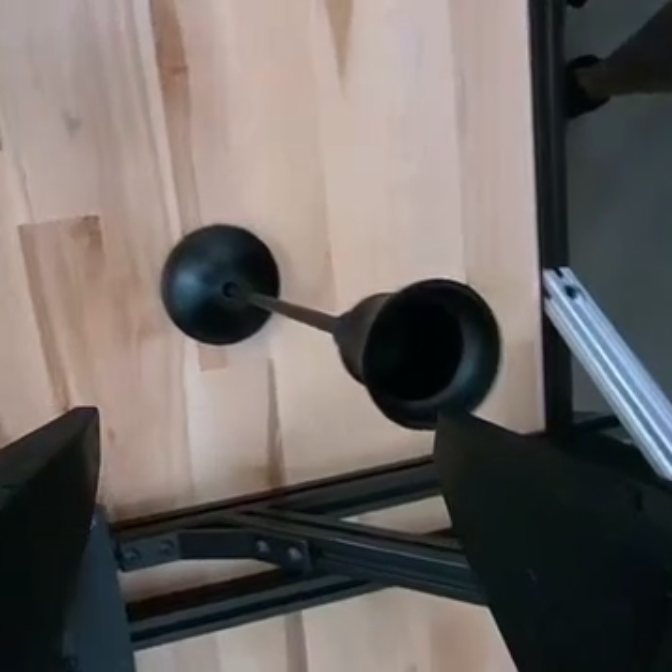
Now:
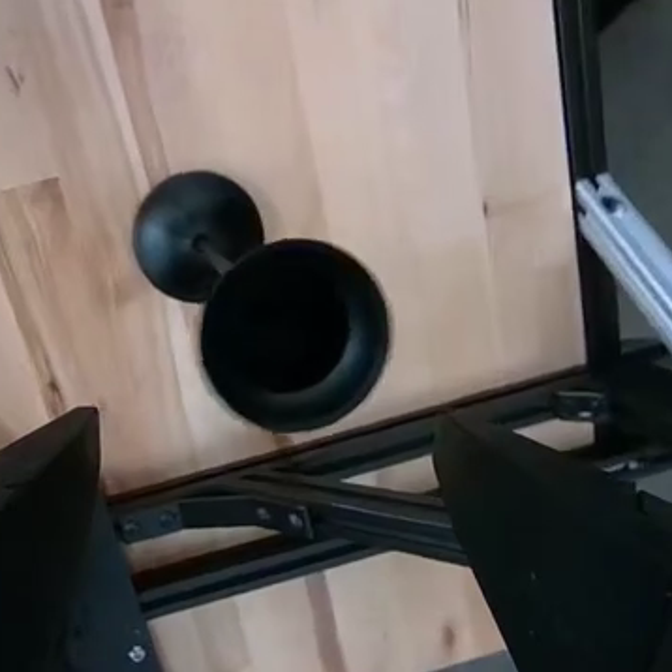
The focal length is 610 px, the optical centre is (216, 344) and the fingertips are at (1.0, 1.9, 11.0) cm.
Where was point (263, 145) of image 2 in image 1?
[287, 210]
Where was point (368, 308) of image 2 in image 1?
[487, 337]
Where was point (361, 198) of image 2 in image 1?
[366, 264]
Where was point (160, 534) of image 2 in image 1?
[158, 563]
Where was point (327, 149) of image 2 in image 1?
[341, 219]
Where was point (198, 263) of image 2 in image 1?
[223, 308]
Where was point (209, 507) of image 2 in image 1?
[208, 538]
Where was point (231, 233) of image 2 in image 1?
[254, 284]
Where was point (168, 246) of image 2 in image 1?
[196, 290]
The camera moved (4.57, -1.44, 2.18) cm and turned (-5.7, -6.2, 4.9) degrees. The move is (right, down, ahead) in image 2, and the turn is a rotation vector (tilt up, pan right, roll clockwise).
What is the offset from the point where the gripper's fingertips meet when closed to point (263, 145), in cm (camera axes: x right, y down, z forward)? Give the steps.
In image 1: (287, 210)
Lens distortion: small
Without the rotation = (287, 210) rotated by (5.7, 6.2, -4.9) degrees = (343, 133)
Parallax in x = 343 - 263 = 80 px
Pixels from centre = 343 - 216 = 127 px
Depth = (focal length * move right - pixels from centre * move ahead) / parallax = (610 * 4.57 - 127 * 2.18) / 80 = (2787.7 - 276.86) / 80 = 2510.84 / 80 = 31.4 cm
Right of the camera = (x - centre x) * depth / focal length = (263 - 216) * 31.4 / 610 = 2.4 cm
Down from the camera = (y - centre y) * depth / focal length = (145 - 344) * 31.4 / 610 = -10.2 cm
From the fingertips = (right, down, depth) - fingertips = (2.4, -10.2, 31.4) - (1.0, 1.9, 11.0) = (1.4, -12.1, 20.4) cm
Is that point where the fingertips would close? no
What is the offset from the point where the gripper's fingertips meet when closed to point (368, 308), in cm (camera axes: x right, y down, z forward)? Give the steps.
In image 1: (487, 337)
Lens distortion: small
Without the rotation = (487, 337) rotated by (5.7, 6.2, -4.9) degrees = (569, 246)
Parallax in x = 569 - 368 = 201 px
Pixels from centre = 569 - 216 = 353 px
Depth = (focal length * move right - pixels from centre * move ahead) / parallax = (610 * 4.57 - 353 * 2.18) / 201 = (2787.7 - 769.54) / 201 = 2018.16 / 201 = 10.0 cm
Right of the camera = (x - centre x) * depth / focal length = (368 - 216) * 10.0 / 610 = 2.5 cm
Down from the camera = (y - centre y) * depth / focal length = (308 - 344) * 10.0 / 610 = -0.6 cm
From the fingertips = (right, down, depth) - fingertips = (2.5, -0.6, 10.0) - (1.0, 1.9, 11.0) = (1.5, -2.5, -1.0) cm
Is that point where the fingertips would close? no
